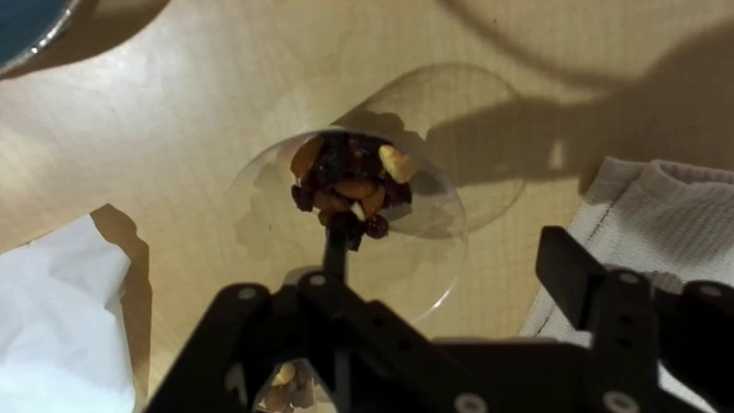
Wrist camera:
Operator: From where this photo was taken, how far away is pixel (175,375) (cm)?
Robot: Maybe 8.4 centimetres.
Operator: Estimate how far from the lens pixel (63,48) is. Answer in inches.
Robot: Roughly 7.3 inches from the viewpoint.
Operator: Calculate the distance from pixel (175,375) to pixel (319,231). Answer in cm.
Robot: About 14.5 centimetres.
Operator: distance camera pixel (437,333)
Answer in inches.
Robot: Roughly 10.2 inches from the viewpoint.
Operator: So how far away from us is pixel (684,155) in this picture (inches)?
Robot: It's about 8.3 inches away.
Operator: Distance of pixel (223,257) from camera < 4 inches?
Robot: no
